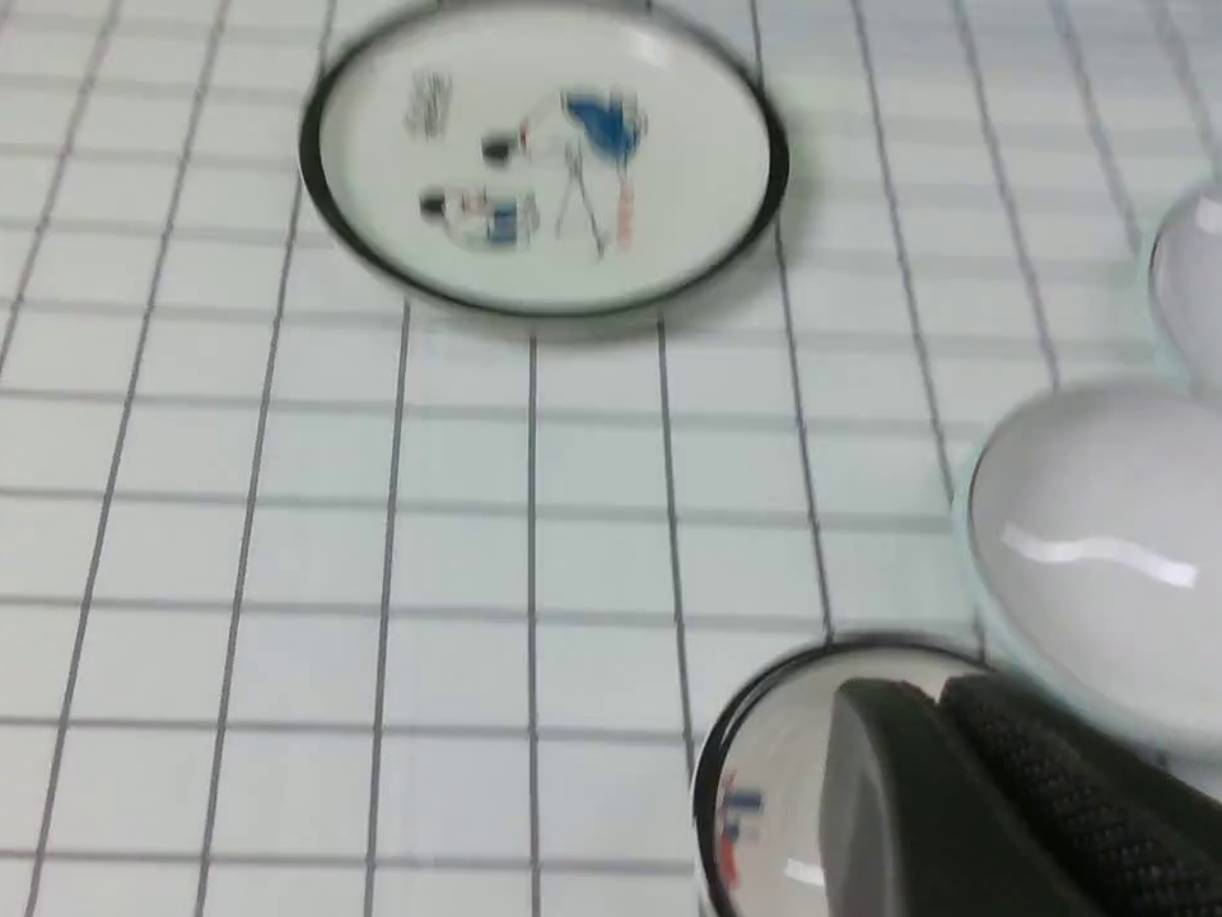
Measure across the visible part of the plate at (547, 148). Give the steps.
Real size ≈ 18.9 cm
Edges: (299, 151), (787, 169)
Size in the image = √((787 - 299)² + (169 - 151)²) = 488 px
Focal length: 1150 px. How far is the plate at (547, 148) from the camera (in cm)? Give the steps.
Depth = focal length · real size / size in the image = 1150 · 18.9 / 488 = 44.5 cm
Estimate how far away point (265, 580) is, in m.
0.376
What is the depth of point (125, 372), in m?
0.414
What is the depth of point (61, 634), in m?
0.365
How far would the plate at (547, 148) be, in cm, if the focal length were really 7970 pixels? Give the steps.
Depth = focal length · real size / size in the image = 7970 · 18.9 / 488 = 308.7 cm
